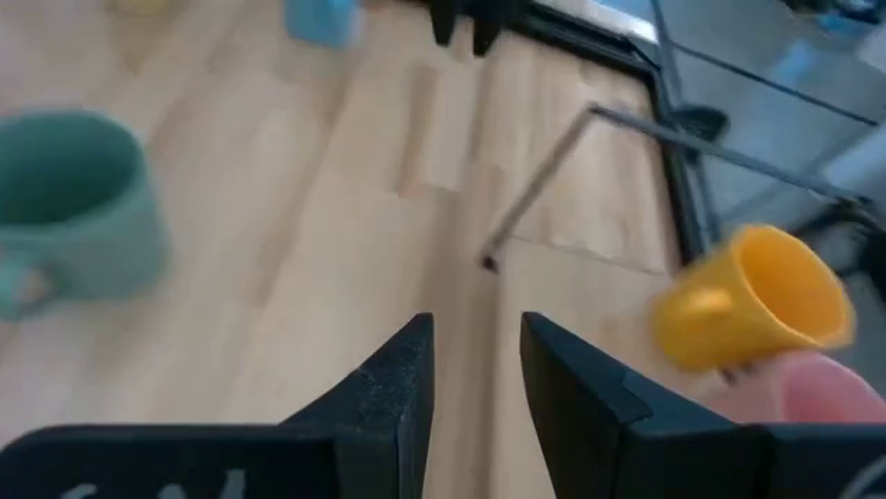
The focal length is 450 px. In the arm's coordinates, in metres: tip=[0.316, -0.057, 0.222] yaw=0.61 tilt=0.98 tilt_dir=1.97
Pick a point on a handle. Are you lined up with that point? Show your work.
Handle: pixel (20, 268)
Going straight down, the gripper lands at: (353, 466)
Error right in the picture ≈ -0.188 m
Error up in the picture ≈ 0.071 m
Picture right, in the arm's axes = (cos(yaw), sin(yaw)) = (cos(0.61), sin(0.61)) = (0.820, 0.573)
Picture up, in the arm's axes = (-sin(yaw), cos(yaw)) = (-0.573, 0.820)
Move = error right × picture right + error up × picture up = -0.188 × (0.820, 0.573) + 0.071 × (-0.573, 0.820) = (-0.195, -0.050) m
New position = tip + move = (0.316, -0.057) + (-0.195, -0.050) = (0.121, -0.107) m
Length of the move = √((-0.195)² + (-0.050)²) = 0.201 m
Lined up (within 0.02 m)? 0.201 ≥ 0.02, so no
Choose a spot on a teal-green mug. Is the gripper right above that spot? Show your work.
Teal-green mug: pixel (85, 241)
Going straight down, the gripper lands at: (353, 466)
Error right in the picture ≈ -0.163 m
Error up in the picture ≈ 0.087 m
Picture right, in the arm's axes = (cos(yaw), sin(yaw)) = (cos(0.61), sin(0.61)) = (0.820, 0.573)
Picture up, in the arm's axes = (-sin(yaw), cos(yaw)) = (-0.573, 0.820)
Move = error right × picture right + error up × picture up = -0.163 × (0.820, 0.573) + 0.087 × (-0.573, 0.820) = (-0.184, -0.022) m
New position = tip + move = (0.316, -0.057) + (-0.184, -0.022) = (0.132, -0.079) m
Length of the move = √((-0.184)² + (-0.022)²) = 0.185 m
Lined up (within 0.02 m)? 0.185 ≥ 0.02, so no
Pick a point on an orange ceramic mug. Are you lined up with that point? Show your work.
Orange ceramic mug: pixel (755, 304)
Going straight down, the gripper lands at: (353, 466)
Error right in the picture ≈ 0.220 m
Error up in the picture ≈ 0.081 m
Picture right, in the arm's axes = (cos(yaw), sin(yaw)) = (cos(0.61), sin(0.61)) = (0.820, 0.573)
Picture up, in the arm's axes = (-sin(yaw), cos(yaw)) = (-0.573, 0.820)
Move = error right × picture right + error up × picture up = 0.220 × (0.820, 0.573) + 0.081 × (-0.573, 0.820) = (0.134, 0.192) m
New position = tip + move = (0.316, -0.057) + (0.134, 0.192) = (0.450, 0.135) m
Length of the move = √(0.134² + 0.192²) = 0.234 m
Lined up (within 0.02 m)? 0.234 ≥ 0.02, so no
